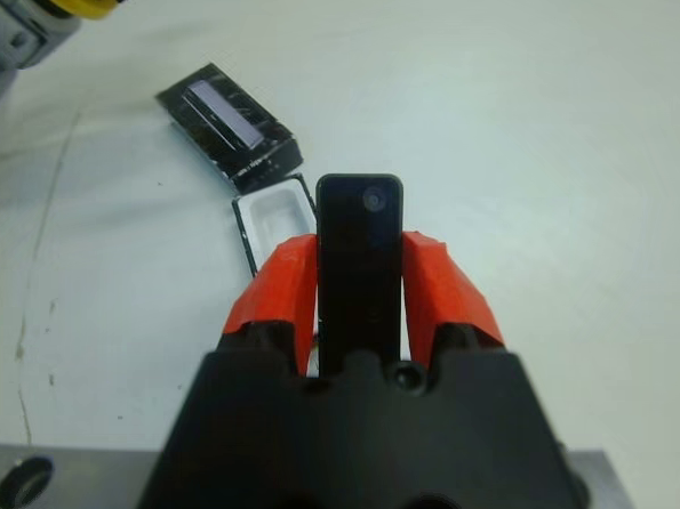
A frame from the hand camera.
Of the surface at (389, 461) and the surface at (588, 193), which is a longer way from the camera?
The surface at (588, 193)
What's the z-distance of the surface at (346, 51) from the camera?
Approximately 29.6 cm
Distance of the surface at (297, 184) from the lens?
Approximately 21.4 cm
